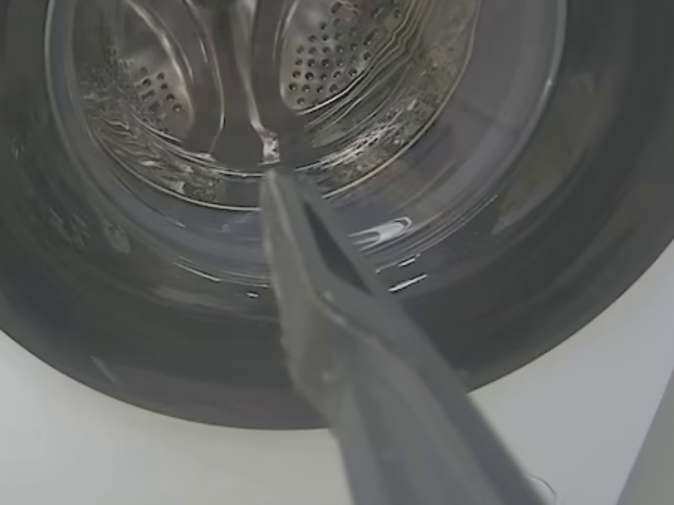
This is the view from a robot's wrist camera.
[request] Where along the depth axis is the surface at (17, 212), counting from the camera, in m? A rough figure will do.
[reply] 0.41 metres
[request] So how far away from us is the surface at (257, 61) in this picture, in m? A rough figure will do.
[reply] 0.48 metres
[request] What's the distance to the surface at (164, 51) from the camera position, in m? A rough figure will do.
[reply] 0.46 metres
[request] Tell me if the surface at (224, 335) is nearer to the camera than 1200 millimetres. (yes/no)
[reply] yes
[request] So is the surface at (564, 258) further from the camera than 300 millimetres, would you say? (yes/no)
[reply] yes
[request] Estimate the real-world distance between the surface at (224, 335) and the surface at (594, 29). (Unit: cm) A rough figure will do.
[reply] 29 centimetres
